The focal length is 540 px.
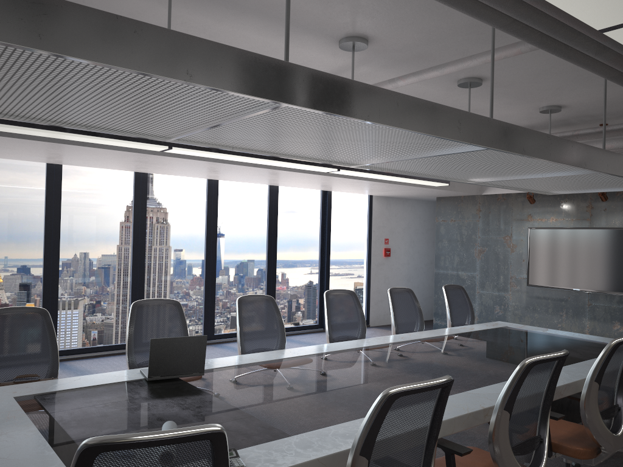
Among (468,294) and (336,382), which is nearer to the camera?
(336,382)

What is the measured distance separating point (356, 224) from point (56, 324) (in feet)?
17.9

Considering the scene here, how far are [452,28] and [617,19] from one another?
8.37ft

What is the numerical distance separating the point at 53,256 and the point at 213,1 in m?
4.58

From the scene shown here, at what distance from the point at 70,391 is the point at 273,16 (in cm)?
294

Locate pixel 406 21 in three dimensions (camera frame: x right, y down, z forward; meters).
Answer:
(0.72, -1.61, 4.10)

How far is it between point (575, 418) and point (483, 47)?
3.50m

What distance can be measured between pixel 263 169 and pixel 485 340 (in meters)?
3.38

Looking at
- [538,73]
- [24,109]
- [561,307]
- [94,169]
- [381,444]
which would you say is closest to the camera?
[381,444]

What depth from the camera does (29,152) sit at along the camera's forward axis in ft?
19.3

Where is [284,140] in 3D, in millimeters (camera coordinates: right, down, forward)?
(-175, -603, 3481)

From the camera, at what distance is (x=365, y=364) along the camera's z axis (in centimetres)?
406

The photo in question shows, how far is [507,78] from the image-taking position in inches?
214

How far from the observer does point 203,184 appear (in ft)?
27.4

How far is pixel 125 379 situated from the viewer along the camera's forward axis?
3.45m

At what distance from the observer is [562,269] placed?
8.27 m

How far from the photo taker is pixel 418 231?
37.2 feet

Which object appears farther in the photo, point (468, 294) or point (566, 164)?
point (468, 294)

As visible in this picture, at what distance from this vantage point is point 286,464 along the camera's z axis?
2218mm

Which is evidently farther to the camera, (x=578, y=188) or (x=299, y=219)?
(x=299, y=219)

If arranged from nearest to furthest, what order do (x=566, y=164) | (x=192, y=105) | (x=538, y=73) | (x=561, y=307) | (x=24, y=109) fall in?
1. (x=192, y=105)
2. (x=24, y=109)
3. (x=566, y=164)
4. (x=538, y=73)
5. (x=561, y=307)

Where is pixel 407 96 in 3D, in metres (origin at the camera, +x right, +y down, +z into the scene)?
(0.53, -0.75, 2.96)

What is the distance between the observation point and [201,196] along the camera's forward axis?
8324mm
